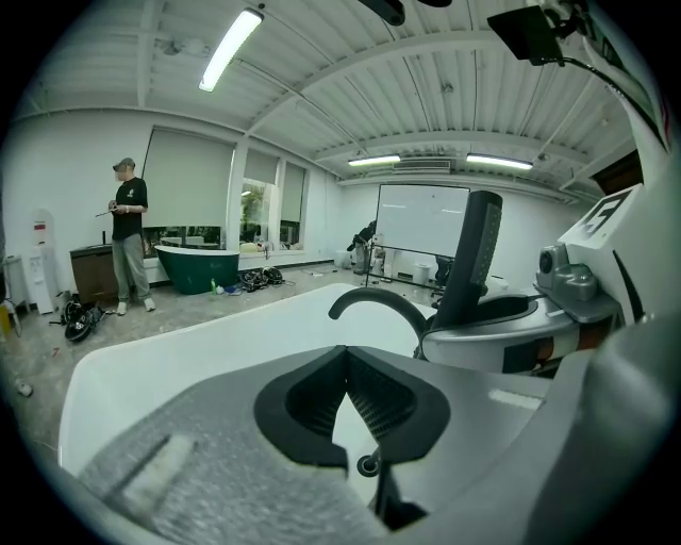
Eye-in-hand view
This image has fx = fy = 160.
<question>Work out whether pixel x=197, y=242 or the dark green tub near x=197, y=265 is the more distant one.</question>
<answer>pixel x=197, y=242</answer>
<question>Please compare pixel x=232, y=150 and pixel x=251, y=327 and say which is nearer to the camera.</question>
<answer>pixel x=251, y=327</answer>
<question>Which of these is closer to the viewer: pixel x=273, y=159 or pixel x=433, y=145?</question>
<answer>pixel x=433, y=145</answer>
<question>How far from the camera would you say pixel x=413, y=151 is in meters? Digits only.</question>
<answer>2.64</answer>
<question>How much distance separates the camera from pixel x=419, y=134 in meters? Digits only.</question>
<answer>2.00</answer>
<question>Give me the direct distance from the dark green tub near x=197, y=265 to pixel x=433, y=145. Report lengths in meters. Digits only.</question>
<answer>4.17</answer>
